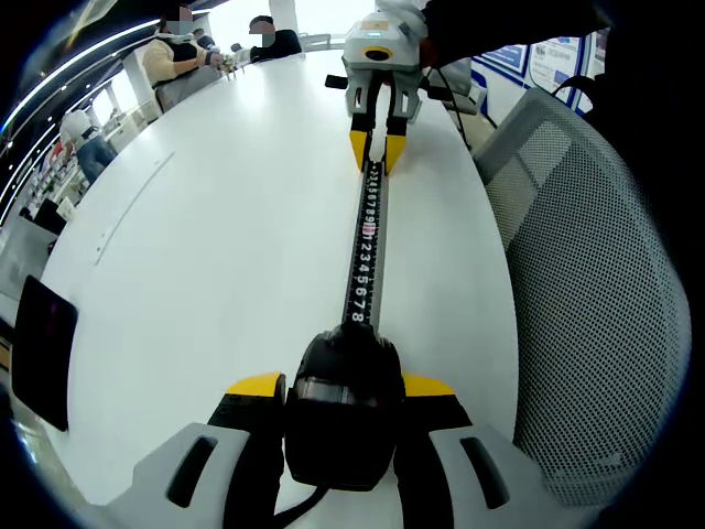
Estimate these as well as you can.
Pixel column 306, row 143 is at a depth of 31 centimeters.
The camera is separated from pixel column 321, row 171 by 27 centimeters.
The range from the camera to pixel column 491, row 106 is 167 centimeters.
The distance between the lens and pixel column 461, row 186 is 25 centimeters.
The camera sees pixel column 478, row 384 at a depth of 15 centimeters.
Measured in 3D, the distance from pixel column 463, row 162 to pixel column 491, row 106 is 251 centimeters.
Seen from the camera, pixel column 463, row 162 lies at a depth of 28 centimeters.
